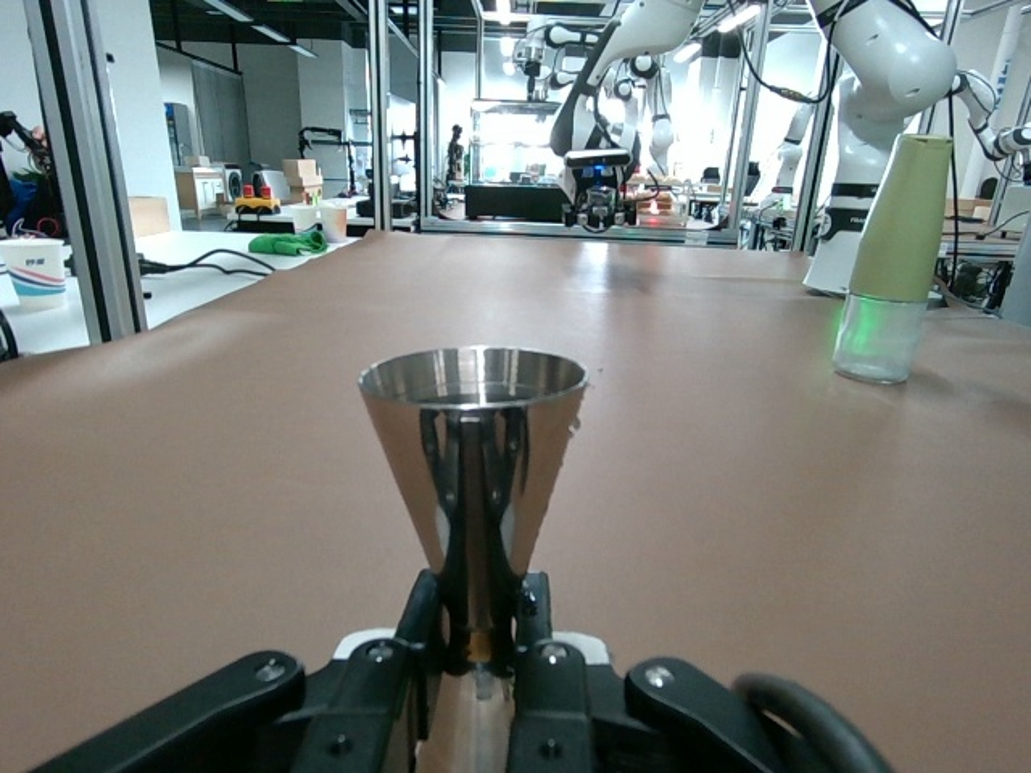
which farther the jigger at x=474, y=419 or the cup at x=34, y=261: The cup
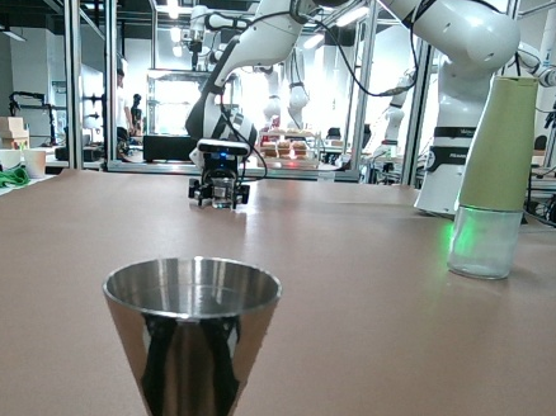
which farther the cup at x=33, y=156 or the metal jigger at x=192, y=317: The cup
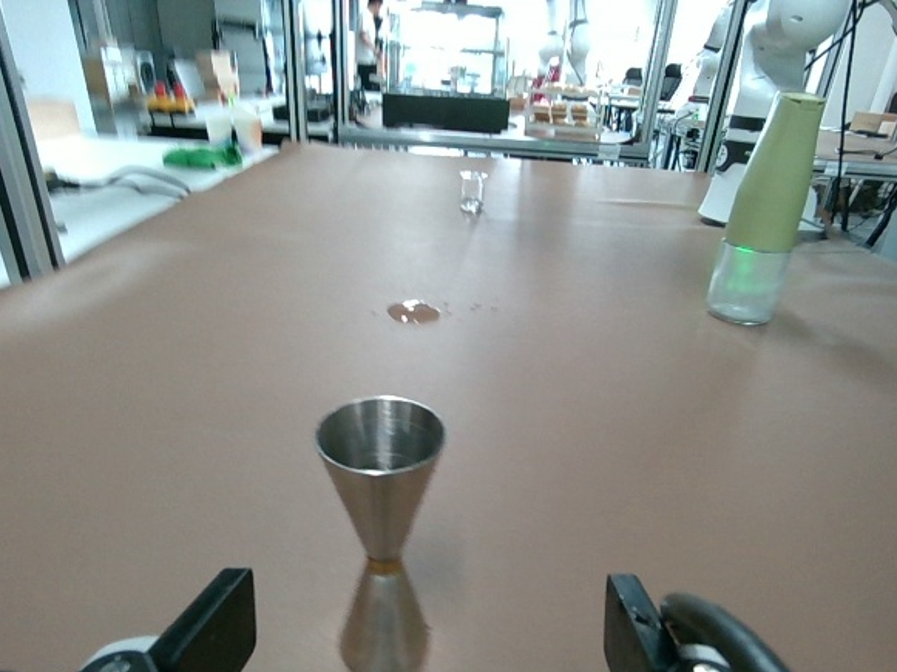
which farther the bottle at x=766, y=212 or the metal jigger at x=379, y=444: The bottle
